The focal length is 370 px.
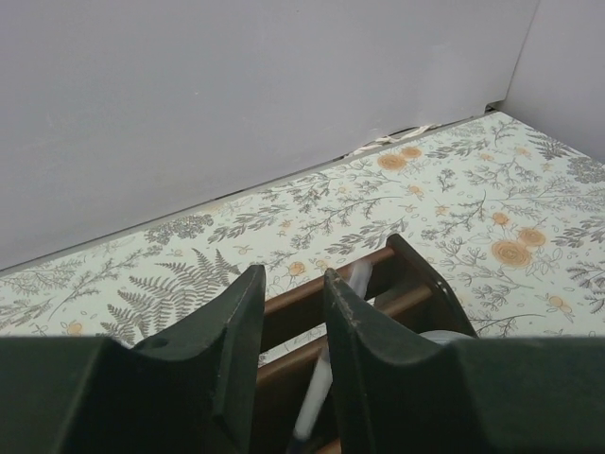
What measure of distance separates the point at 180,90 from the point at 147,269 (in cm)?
20.0

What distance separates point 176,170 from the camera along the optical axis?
0.465 metres

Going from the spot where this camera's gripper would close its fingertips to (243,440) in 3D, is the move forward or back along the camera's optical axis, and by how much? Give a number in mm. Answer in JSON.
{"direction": "back", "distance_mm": 54}

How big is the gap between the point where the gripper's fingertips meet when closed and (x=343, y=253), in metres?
0.266

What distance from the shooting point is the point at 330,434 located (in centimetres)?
19.3

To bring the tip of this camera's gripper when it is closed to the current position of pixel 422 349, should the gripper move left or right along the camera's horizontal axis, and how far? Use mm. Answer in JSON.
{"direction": "right", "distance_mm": 25}

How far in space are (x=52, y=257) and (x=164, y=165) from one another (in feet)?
0.546

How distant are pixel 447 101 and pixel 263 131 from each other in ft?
1.087

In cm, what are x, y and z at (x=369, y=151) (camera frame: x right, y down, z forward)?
(11.4, -12.1, 57.0)

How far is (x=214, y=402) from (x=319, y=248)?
35.5cm

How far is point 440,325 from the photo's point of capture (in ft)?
0.688

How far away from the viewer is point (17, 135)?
0.360m

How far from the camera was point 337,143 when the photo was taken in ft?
1.844

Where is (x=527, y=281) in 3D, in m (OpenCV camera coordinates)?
(0.236, 0.052, 0.373)

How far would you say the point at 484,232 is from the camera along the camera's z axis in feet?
1.394

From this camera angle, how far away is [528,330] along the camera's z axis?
33.4 cm

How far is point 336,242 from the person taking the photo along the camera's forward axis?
0.422 meters

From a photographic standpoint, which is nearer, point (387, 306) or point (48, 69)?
point (387, 306)

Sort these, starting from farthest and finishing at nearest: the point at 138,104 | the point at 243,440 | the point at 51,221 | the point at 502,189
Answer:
the point at 502,189 → the point at 51,221 → the point at 138,104 → the point at 243,440

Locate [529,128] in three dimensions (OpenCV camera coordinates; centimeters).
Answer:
(37.5, -16.3, 58.5)

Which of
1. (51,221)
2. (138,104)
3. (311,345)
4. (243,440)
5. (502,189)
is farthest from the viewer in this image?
(502,189)

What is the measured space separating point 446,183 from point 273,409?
396 millimetres

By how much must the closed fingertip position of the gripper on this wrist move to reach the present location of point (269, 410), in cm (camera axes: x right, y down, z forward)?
(-1.2, 7.8, 4.6)

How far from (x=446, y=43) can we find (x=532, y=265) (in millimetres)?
345

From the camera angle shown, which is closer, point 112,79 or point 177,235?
point 112,79

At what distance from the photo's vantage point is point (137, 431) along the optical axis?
4.2 centimetres
